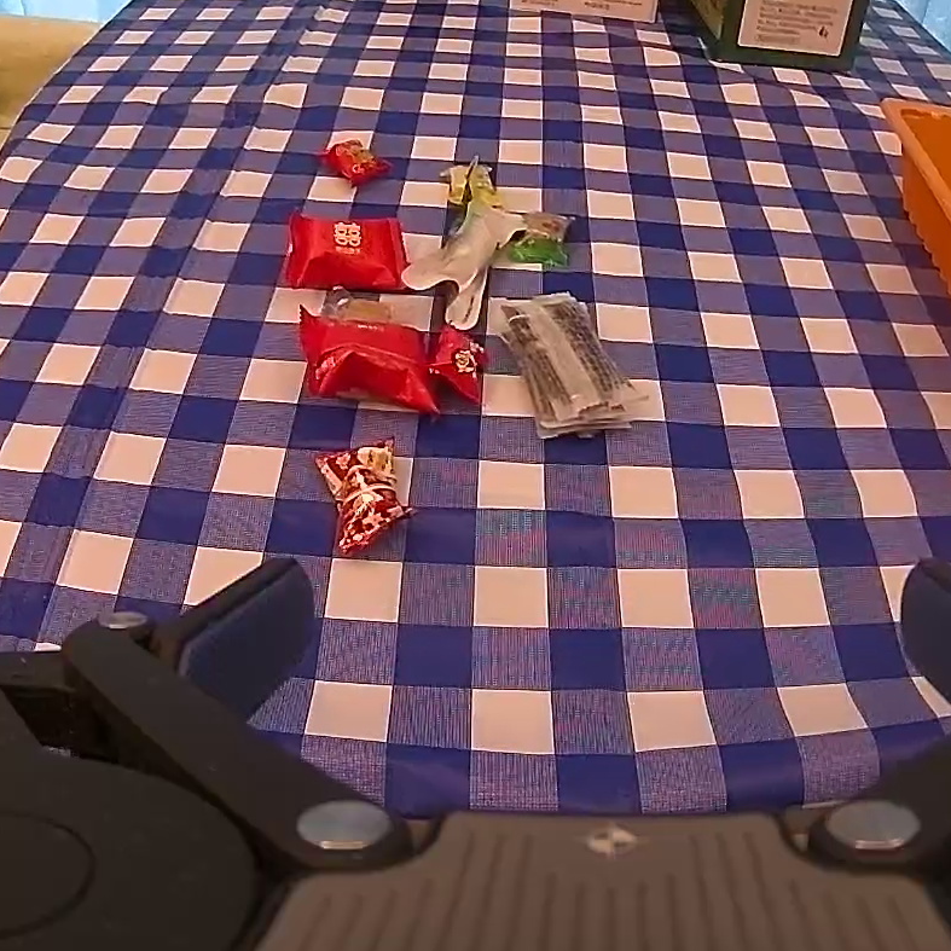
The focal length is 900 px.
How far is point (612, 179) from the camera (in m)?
0.570
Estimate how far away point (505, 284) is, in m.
0.479
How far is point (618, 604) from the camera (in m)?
0.340
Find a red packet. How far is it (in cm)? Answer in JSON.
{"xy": [361, 256], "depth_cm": 45.0}
